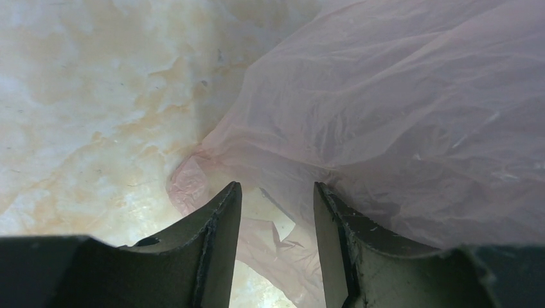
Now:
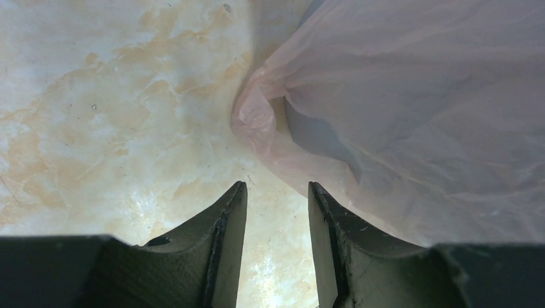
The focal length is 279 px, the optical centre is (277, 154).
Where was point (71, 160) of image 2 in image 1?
[81, 214]
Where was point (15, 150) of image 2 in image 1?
[39, 210]
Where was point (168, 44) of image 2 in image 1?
[157, 117]
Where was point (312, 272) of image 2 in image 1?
[289, 292]
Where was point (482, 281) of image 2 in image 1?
on the gripper
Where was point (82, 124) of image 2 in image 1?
[90, 186]
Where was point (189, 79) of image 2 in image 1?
[174, 142]
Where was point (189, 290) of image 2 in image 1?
on the gripper
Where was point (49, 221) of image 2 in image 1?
hidden
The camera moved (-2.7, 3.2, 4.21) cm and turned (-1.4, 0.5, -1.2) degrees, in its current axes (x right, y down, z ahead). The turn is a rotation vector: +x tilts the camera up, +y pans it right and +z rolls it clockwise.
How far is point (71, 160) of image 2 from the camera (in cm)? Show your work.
In image 1: (81, 214)
Lens distortion: small
With the camera's turn undone = (81, 214) rotated by (1.4, -0.5, 1.2) degrees = (77, 203)
Disparity in y = 203 - 160 = 43 px
Pixels from centre = 203 - 154 = 49 px
Depth = (focal length * move down - pixels from centre * move ahead) / disparity = (279 * 3.2 - 49 * 4.21) / 43 = (892.8 - 206.29) / 43 = 686.51 / 43 = 16.0 cm
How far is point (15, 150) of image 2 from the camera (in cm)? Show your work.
In image 1: (39, 210)
Lens distortion: small
With the camera's turn undone = (39, 210) rotated by (1.4, -0.5, 1.2) degrees = (35, 198)
Disparity in y = 198 - 150 = 48 px
Pixels from centre = 198 - 154 = 44 px
Depth = (focal length * move down - pixels from centre * move ahead) / disparity = (279 * 3.2 - 44 * 4.21) / 48 = (892.8 - 185.24) / 48 = 707.56 / 48 = 14.7 cm
